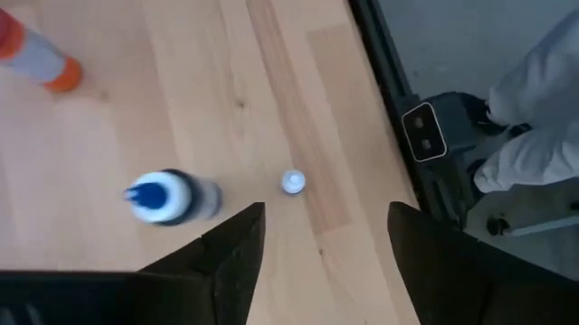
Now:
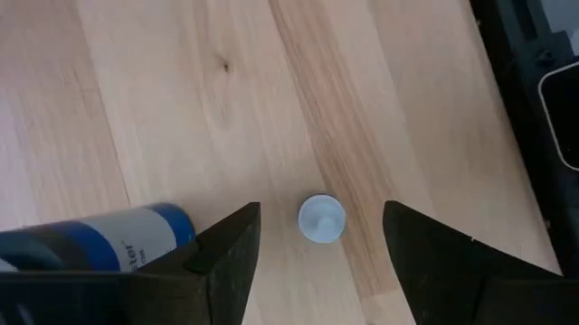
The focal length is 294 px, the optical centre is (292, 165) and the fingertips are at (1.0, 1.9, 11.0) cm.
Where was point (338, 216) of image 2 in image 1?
[301, 179]
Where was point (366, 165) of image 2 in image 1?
[318, 158]
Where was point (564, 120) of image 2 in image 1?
[413, 135]
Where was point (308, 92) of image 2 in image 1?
[287, 121]
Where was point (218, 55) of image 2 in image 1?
[237, 99]
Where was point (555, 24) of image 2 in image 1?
[415, 91]
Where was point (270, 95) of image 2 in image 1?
[266, 122]
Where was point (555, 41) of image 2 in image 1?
[413, 98]
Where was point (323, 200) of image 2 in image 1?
[293, 172]
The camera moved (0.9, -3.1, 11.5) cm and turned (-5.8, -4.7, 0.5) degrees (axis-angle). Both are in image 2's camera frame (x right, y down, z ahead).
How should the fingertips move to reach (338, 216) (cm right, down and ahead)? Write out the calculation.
In image 1: (301, 179)
Lens distortion: small
With the camera's turn undone = (301, 179) rotated by (5.8, 4.7, -0.5) degrees = (325, 149)
Disparity in y = 149 − 216 = -67 px
Pixels from centre = 149 − 165 = -16 px
Depth = (focal length × move down − pixels from centre × move ahead) ÷ disparity = (294 × (-3.1) − (-16) × 11.5) ÷ (-67) = (-911.4 − (-184)) ÷ (-67) = -727.4 ÷ (-67) = 10.9 cm
Right of the camera = (x − centre x) × depth ÷ focal length = (338 − 292) × 10.9 ÷ 294 = 1.7 cm
Down from the camera = (y − centre y) × depth ÷ focal length = (216 − 165) × 10.9 ÷ 294 = 1.9 cm
Offset = (right, down, depth) − fingertips = (1.7, 1.9, 10.9) − (1.0, 1.9, 11.0) = (0.7, 0.0, -0.1) cm
Is that point where the fingertips would close? yes
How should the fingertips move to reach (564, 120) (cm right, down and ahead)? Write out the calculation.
In image 1: (413, 135)
Lens distortion: small
With the camera's turn undone = (413, 135) rotated by (5.8, 4.7, -0.5) degrees = (444, 101)
Disparity in x = 444 − 564 = -120 px
Pixels from centre = 444 − 292 = 152 px
Depth = (focal length × move right − pixels from centre × move ahead) ÷ disparity = (294 × 0.9 − 152 × 11.5) ÷ (-120) = (264.6 − 1748) ÷ (-120) = -1483.4 ÷ (-120) = 12.4 cm
Right of the camera ≈ 11.7 cm
Down from the camera ≈ -1.9 cm
Offset = (right, down, depth) − fingertips = (11.7, -1.9, 12.4) − (1.0, 1.9, 11.0) = (10.7, -3.8, 1.4) cm
Is that point where the fingertips would close? no
